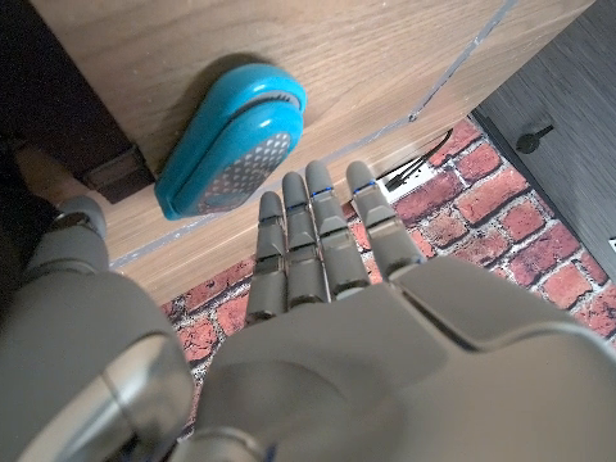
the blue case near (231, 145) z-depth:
0.117 metres
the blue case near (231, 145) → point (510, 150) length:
1.943 metres
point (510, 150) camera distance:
1.704 metres
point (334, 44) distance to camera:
0.150 metres
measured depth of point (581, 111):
1.412 metres
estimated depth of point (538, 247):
0.650 metres
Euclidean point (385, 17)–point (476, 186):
0.603 metres
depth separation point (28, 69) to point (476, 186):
0.604 metres
